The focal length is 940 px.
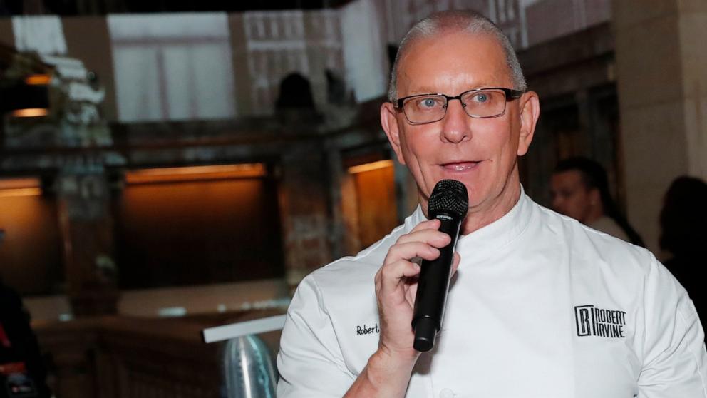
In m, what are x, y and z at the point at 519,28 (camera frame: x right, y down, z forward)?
(1.04, -1.06, 5.86)

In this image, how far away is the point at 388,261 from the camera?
0.92m

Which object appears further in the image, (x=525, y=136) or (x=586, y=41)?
(x=586, y=41)

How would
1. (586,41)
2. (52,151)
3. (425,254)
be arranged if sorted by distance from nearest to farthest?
(425,254) → (586,41) → (52,151)

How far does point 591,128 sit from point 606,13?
2.21 ft

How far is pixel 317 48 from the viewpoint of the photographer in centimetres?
848

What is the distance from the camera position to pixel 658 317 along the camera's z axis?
1.05 meters

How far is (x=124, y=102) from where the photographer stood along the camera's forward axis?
8359mm

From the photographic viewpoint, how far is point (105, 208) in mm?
8383

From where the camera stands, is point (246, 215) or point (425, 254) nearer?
point (425, 254)

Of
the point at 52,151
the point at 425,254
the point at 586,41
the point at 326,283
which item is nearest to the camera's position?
the point at 425,254

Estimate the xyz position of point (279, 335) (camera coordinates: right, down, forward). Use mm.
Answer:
(-162, 296, 2035)

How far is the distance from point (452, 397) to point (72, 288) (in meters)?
7.62

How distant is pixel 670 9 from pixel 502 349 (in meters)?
2.78

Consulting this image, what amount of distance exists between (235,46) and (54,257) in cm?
246

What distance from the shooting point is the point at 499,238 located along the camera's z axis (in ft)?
3.80

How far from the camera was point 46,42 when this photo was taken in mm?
8078

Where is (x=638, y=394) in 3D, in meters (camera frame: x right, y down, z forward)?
(0.33, 0.22, 1.07)

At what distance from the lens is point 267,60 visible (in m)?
8.43

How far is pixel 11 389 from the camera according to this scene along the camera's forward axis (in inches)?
129

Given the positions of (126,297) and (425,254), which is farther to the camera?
(126,297)

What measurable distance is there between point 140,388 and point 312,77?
4465mm

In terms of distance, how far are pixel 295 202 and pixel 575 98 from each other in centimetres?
358
